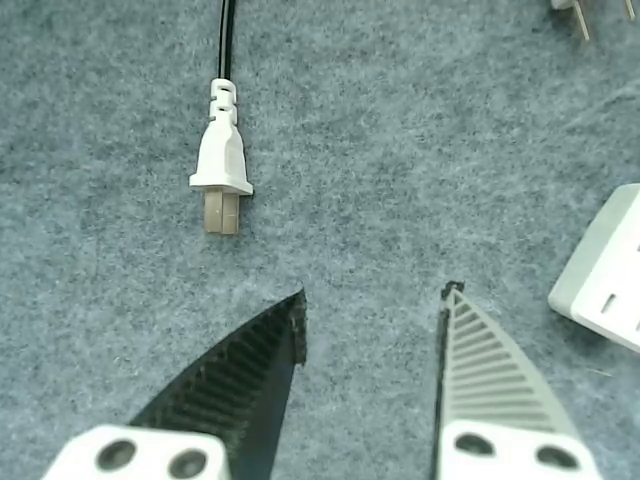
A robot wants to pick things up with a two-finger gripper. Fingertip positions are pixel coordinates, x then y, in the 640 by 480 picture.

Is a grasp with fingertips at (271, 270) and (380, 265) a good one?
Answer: No

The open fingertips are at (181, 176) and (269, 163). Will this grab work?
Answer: Yes

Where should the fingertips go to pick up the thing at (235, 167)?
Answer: [[170, 169], [277, 151]]

